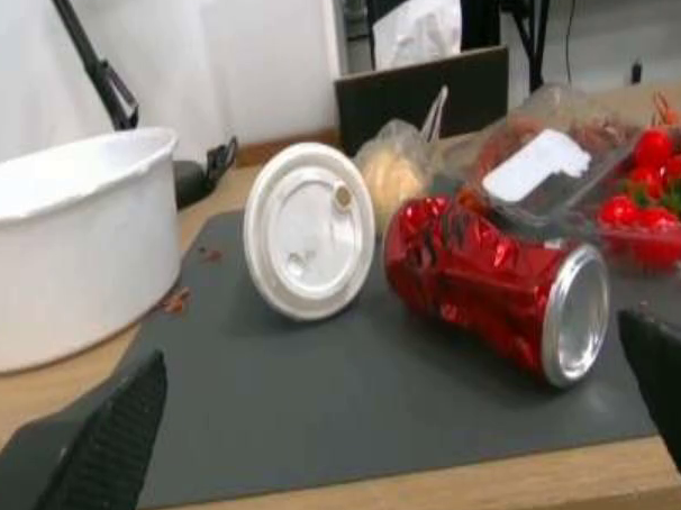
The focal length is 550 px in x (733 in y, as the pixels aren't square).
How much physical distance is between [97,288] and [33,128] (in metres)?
0.571

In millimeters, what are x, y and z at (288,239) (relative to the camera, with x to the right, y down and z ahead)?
(-35, -6, 363)

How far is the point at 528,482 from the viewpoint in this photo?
232 mm

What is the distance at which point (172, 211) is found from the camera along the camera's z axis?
46.0cm

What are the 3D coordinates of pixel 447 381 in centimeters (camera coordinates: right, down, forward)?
(5.8, 5.3, 30.0)

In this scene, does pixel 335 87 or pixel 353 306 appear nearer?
pixel 353 306

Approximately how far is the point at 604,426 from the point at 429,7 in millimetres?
599

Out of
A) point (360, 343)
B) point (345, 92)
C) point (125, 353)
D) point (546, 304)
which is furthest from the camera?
point (345, 92)

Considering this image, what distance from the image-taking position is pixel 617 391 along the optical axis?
269mm

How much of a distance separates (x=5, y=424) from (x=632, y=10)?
10.154 ft

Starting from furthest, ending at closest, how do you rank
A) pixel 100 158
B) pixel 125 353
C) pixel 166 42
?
pixel 166 42
pixel 100 158
pixel 125 353

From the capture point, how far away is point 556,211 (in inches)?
15.37

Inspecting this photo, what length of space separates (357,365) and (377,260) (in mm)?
126

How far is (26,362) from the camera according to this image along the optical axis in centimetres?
39.3

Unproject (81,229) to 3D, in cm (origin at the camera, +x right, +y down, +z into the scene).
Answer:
(-17.7, -1.2, 37.8)

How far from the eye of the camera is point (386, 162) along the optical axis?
484 millimetres

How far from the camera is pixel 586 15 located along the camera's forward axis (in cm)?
277.6

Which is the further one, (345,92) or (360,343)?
(345,92)

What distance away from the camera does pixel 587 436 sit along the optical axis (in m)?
0.247

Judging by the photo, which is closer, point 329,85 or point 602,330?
point 602,330

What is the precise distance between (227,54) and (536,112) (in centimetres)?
44.6

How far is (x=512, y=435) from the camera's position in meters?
0.256

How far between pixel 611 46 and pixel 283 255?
2.939 meters
